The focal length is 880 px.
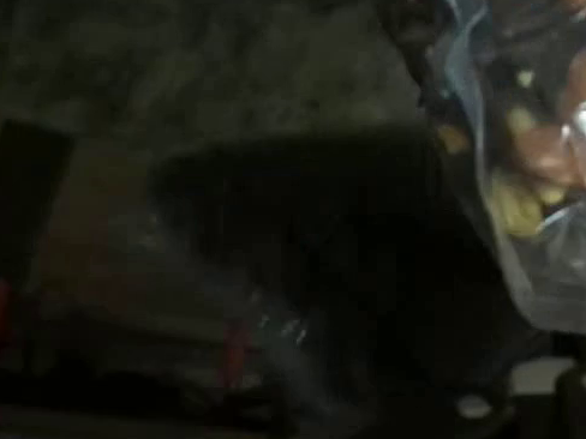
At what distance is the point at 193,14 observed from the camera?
353 millimetres

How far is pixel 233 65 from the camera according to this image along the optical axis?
1.179 ft

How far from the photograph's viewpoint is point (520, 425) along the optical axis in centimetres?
11.9

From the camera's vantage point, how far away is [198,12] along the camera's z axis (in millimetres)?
352

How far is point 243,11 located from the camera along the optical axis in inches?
13.73

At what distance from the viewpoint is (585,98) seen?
145 millimetres

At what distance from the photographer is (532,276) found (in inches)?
5.84

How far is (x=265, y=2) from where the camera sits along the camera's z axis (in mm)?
346
